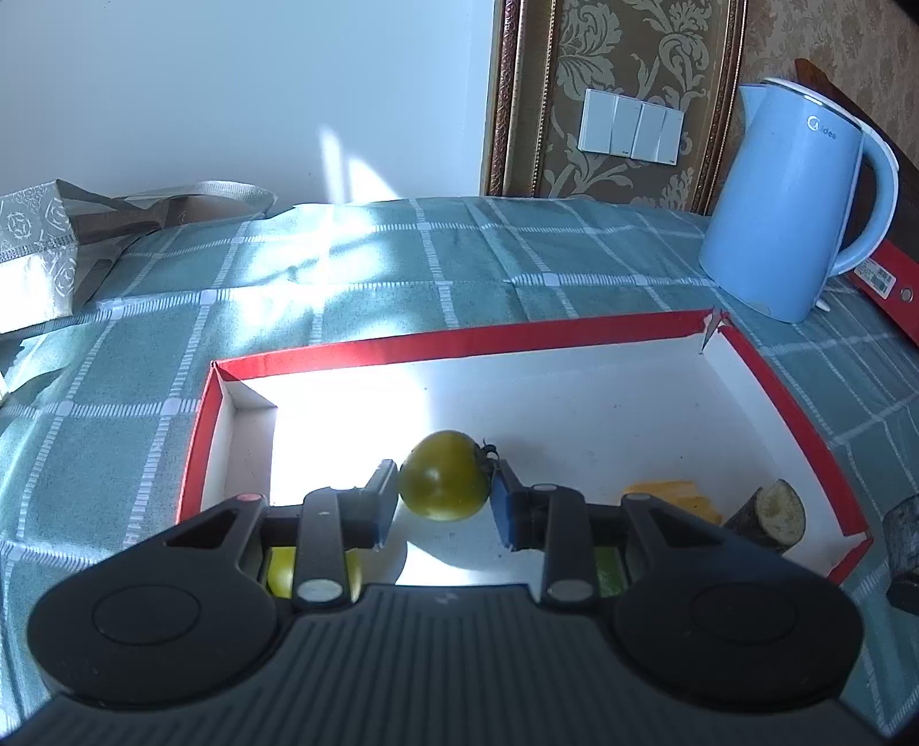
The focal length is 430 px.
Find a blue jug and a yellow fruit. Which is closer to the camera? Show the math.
Blue jug: pixel (773, 237), depth ≈ 30.3 cm
Yellow fruit: pixel (445, 482), depth ≈ 13.5 cm
Depths: 13.5 < 30.3
Closer: yellow fruit
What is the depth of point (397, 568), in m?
0.158
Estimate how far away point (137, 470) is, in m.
0.178
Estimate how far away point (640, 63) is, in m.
0.428
